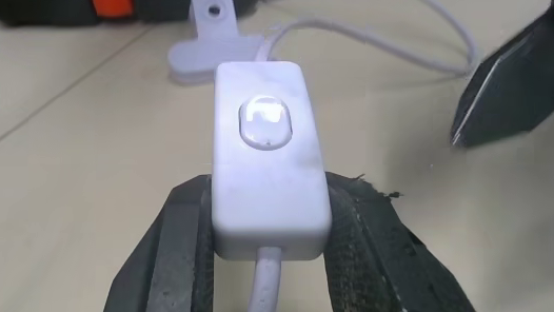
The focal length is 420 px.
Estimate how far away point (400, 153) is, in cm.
20.9
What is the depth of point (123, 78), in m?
0.29
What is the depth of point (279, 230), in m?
0.08
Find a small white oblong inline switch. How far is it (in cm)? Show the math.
Location: (264, 115)
Opposite edges: (239, 122), (290, 122)
Apparent span = 290 − 239 = 51 px
Real span ≈ 1.1 cm
Depth = focal length × real span ÷ apparent span = 420 × 1.1 ÷ 51 = 9.1 cm
